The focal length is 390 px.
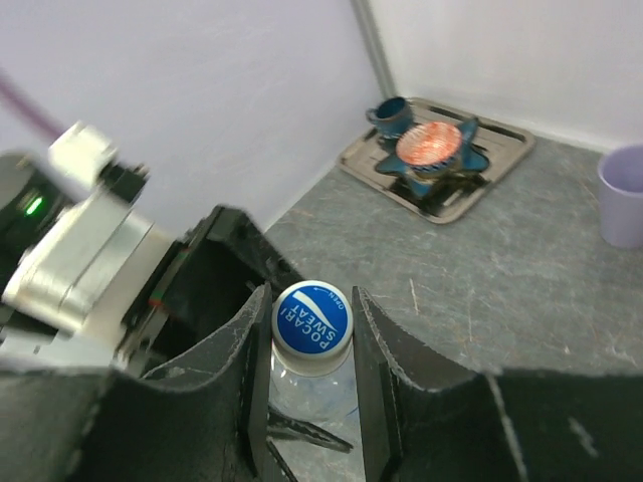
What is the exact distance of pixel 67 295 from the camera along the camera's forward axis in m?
0.133

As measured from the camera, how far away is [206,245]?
0.197 meters

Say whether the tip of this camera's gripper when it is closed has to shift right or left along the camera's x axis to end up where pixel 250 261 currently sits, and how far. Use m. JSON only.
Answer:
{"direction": "left", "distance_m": 0.034}

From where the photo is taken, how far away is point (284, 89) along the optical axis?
83.7 cm

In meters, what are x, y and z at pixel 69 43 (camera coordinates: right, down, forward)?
(-0.380, -0.302, 0.591)

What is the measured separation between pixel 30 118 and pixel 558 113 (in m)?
0.880

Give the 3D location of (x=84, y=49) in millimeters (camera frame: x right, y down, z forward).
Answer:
(-366, -300, 605)

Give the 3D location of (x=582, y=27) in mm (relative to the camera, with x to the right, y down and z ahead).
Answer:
(383, -313, 567)

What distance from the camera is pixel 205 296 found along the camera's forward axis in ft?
0.662

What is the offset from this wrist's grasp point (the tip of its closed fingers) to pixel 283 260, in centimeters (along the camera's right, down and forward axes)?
(-1.8, -1.0, 7.3)

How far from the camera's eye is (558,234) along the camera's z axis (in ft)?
1.951

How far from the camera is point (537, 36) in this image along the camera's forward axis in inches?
24.59

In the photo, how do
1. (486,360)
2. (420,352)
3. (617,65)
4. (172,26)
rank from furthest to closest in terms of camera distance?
(172,26) > (617,65) > (486,360) > (420,352)

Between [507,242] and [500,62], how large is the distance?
341 millimetres

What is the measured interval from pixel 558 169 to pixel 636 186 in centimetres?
15.4

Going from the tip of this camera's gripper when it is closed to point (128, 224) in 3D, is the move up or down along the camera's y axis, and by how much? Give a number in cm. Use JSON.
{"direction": "up", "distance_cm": 2.7}

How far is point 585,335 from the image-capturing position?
19.65 inches

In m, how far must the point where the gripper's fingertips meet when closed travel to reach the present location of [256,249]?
0.071

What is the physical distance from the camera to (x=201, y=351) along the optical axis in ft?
0.276

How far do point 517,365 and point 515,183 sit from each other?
1.067 feet

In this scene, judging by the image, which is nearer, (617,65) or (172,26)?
(617,65)

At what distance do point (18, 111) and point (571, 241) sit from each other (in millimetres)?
855

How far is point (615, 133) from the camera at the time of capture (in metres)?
0.639

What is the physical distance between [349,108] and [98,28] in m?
0.546

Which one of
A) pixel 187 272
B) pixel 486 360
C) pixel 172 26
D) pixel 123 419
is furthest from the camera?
pixel 172 26

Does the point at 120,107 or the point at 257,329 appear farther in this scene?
the point at 120,107

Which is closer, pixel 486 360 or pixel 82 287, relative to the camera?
pixel 82 287
